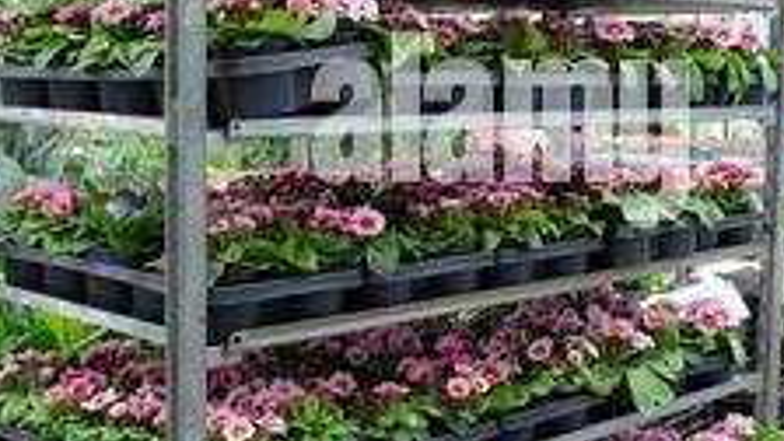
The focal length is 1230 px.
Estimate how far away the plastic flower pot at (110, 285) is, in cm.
240.0
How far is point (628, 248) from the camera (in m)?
3.105
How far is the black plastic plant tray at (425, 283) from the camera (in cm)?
262.5
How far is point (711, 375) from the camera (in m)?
3.479
